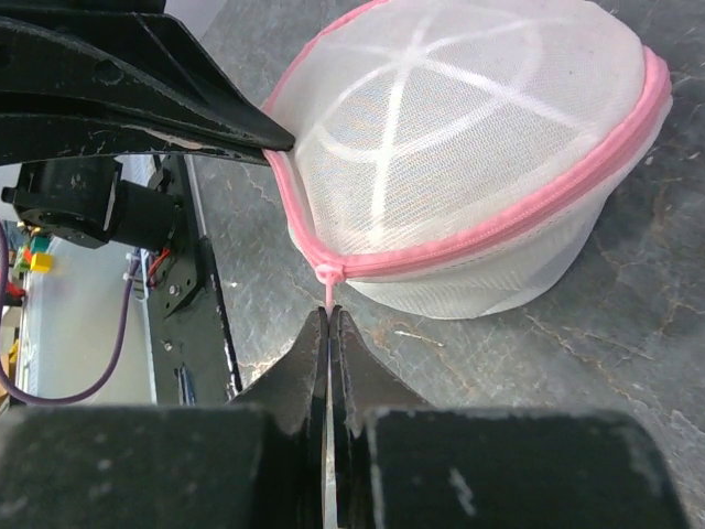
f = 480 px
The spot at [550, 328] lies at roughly 223 mm from the camera.
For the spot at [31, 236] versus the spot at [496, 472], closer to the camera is the spot at [496, 472].
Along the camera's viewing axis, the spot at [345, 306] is 314 mm out.
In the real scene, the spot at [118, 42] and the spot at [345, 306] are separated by 195 mm, point to point.
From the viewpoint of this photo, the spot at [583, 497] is 31 mm away.
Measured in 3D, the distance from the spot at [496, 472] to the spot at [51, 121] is 184 mm.
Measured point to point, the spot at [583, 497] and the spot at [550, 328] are 208 mm apart.
